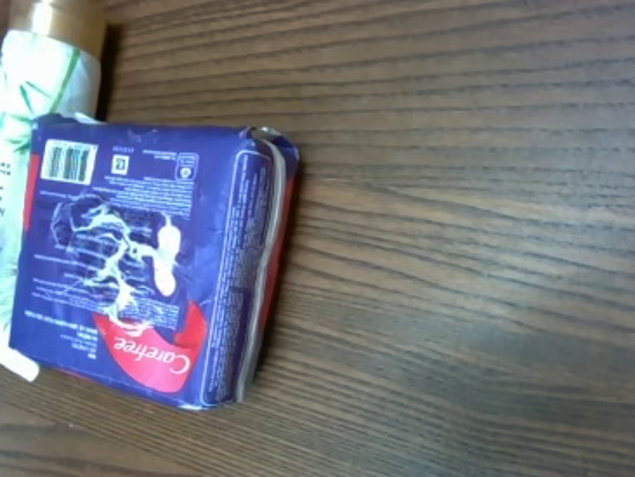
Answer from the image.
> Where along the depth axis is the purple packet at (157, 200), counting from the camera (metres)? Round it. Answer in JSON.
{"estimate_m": 0.24}
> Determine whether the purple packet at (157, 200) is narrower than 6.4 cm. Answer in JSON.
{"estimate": false}
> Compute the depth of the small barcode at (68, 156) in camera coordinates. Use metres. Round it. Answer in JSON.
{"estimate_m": 0.26}
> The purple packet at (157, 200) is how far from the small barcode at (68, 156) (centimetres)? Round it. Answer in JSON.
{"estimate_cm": 5}
